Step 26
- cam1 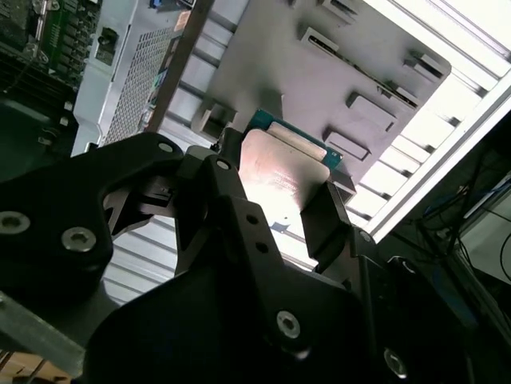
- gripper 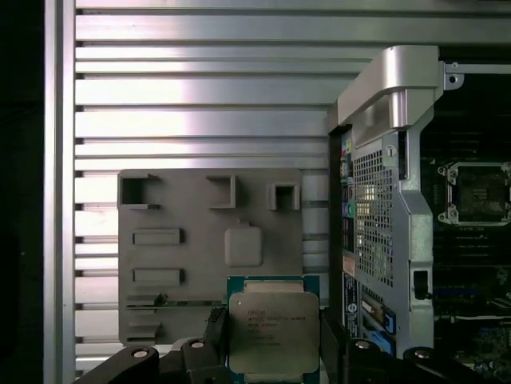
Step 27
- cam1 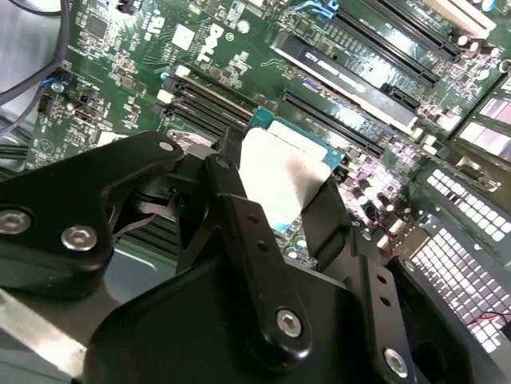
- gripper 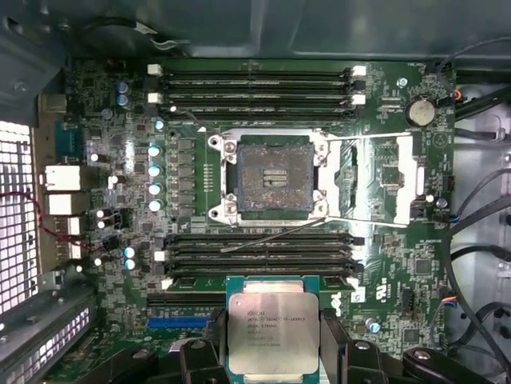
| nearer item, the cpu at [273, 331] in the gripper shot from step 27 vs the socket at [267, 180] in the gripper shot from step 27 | The cpu. |
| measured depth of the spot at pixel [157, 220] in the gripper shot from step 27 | 9.8 inches. |
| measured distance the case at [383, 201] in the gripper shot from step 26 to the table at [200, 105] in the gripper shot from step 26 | 9.5 inches. |
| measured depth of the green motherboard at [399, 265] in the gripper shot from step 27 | 10.1 inches. |
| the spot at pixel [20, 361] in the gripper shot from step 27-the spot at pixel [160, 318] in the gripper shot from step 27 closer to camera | The spot at pixel [20, 361] in the gripper shot from step 27. |
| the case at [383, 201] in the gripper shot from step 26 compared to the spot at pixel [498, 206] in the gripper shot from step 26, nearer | The case at [383, 201] in the gripper shot from step 26. |
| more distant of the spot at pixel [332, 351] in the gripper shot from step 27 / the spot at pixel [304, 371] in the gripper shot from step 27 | The spot at pixel [304, 371] in the gripper shot from step 27. |
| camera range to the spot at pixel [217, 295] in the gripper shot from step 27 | 9.8 inches. |
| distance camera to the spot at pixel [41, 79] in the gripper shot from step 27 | 7.3 inches. |
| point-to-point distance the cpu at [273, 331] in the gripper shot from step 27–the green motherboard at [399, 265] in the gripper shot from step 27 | 6.2 inches. |
